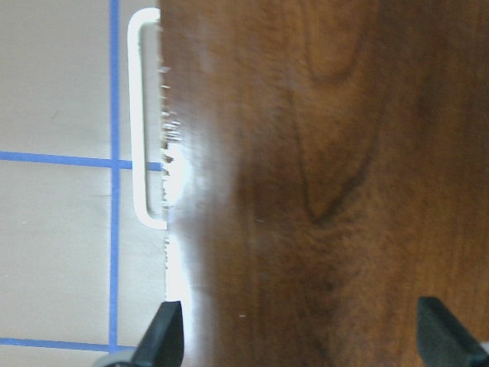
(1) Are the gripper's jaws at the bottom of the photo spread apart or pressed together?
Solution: Spread apart
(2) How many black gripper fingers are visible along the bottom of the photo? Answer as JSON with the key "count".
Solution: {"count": 2}
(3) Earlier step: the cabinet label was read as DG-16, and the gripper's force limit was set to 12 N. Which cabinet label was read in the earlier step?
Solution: DG-16
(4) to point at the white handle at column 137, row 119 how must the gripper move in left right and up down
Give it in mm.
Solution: 167 mm to the left, 83 mm up.
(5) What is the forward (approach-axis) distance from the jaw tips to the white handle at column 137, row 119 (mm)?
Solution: Roughly 303 mm.
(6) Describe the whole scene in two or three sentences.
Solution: A glossy dark brown wood-grain surface fills most of the view, with a white, rounded handle-like loop along its left edge. To the left is a pale speckled surface crossed by blue lines in a grid. Dark gripper parts poke in at the bottom of the photo.
